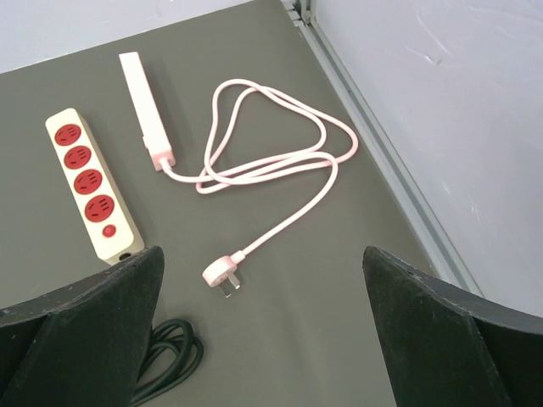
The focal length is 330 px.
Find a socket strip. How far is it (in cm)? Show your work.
Pixel: (115, 237)
Endpoints: (73, 194), (111, 176)
Apparent size = √((111 - 73)² + (194 - 176)²) = 42 px
Actual size ≈ 5.0 cm
Depth = focal length · actual size / apparent size = 330 · 5.0 / 42 = 39.3 cm
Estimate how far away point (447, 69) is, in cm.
33.3
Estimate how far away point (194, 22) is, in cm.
57.6
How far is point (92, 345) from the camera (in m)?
0.09
